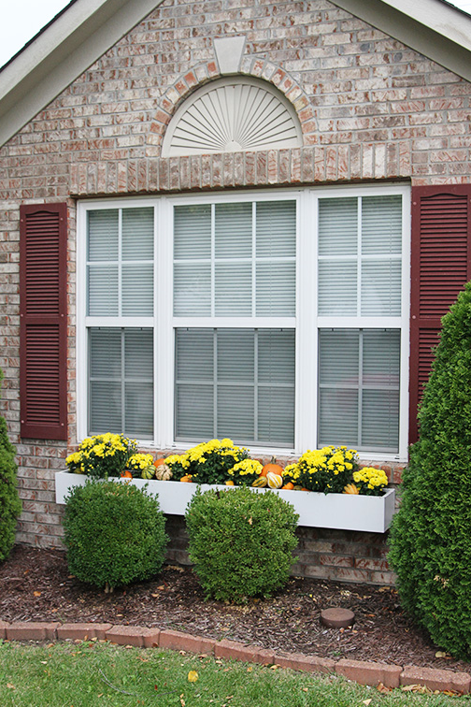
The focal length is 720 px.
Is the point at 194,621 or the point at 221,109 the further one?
the point at 221,109

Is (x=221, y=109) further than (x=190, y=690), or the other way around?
(x=221, y=109)

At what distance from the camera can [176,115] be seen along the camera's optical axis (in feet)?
17.7

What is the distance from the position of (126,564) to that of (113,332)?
6.17 feet

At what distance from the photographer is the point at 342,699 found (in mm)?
3420

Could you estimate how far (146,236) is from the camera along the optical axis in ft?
18.3

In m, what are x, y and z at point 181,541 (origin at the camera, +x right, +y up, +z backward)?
(-0.40, -1.42, -5.39)

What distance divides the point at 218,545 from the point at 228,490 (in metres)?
0.42

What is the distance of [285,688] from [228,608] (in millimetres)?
985

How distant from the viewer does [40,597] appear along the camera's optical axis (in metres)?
4.87

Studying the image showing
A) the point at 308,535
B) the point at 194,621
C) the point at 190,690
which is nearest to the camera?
the point at 190,690

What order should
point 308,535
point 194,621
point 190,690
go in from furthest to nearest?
point 308,535 > point 194,621 > point 190,690

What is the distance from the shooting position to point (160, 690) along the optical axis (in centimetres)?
354

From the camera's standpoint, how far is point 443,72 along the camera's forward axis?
4.71 m

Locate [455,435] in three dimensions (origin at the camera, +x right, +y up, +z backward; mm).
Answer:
(1152, -428, -3747)

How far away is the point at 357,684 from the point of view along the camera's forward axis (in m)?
3.60

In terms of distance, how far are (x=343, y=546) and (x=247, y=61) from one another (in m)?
3.50

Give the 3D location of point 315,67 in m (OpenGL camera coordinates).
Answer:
(0.55, 1.97, -4.99)

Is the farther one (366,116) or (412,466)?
(366,116)

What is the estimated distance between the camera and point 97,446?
5307mm

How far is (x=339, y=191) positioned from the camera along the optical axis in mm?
5023

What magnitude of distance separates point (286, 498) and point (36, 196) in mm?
3099

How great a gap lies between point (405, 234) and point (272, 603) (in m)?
2.59
